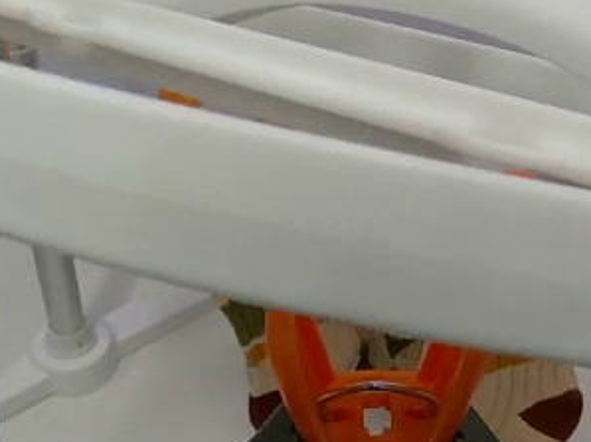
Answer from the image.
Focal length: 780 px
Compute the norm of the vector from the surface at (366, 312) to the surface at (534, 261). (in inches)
0.7

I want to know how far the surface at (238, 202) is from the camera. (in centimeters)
7.3

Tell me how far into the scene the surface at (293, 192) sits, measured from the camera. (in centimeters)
7.2

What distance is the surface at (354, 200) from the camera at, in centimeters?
7.1

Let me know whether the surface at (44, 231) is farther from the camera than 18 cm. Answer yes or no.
No.

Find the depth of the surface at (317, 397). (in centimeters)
12.0

